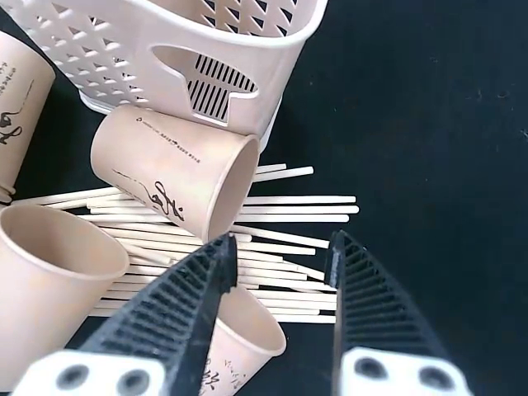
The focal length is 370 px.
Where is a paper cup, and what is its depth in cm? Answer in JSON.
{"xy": [187, 169], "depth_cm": 20.4}
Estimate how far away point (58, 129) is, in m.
0.27
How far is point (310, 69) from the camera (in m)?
0.30
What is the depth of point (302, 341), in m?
0.27
